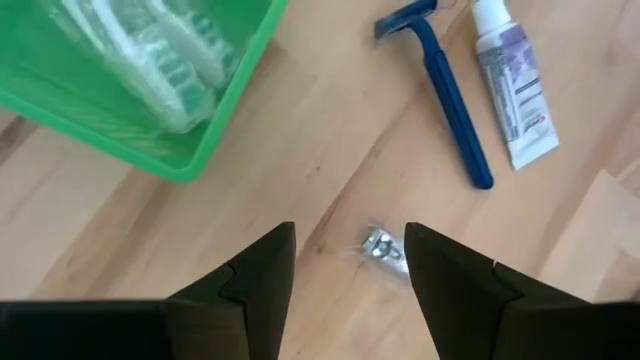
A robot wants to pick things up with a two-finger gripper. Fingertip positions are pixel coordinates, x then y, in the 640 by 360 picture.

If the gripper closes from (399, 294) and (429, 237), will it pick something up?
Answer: No

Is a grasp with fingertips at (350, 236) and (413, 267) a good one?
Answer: Yes

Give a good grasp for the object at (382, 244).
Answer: [[369, 277], [401, 219]]

